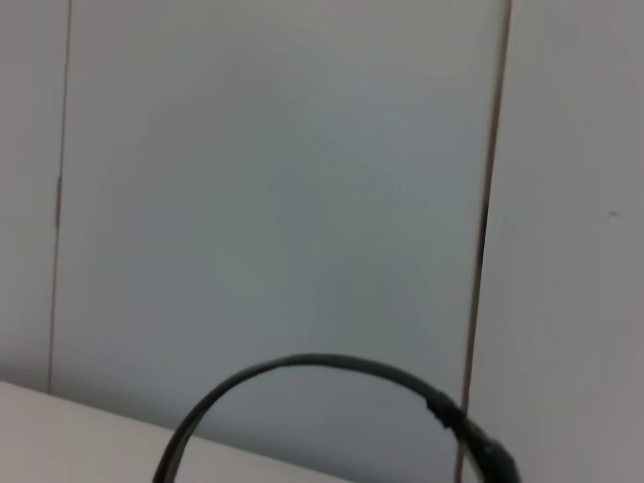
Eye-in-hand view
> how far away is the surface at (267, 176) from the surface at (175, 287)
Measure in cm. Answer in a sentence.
From the surface at (175, 287) to the surface at (267, 176) it is 13.0 cm.
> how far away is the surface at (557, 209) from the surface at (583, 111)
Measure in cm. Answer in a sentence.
From the surface at (583, 111) to the surface at (557, 209) it is 6.1 cm.
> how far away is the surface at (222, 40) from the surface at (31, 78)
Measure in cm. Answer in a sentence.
From the surface at (31, 78) to the surface at (222, 40) it is 21.2 cm.
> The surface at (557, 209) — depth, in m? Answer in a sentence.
The surface at (557, 209) sits 0.384 m from the camera.
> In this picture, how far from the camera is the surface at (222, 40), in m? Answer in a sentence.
The estimated depth of the surface at (222, 40) from the camera is 0.486 m.
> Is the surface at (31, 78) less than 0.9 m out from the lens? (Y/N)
Y
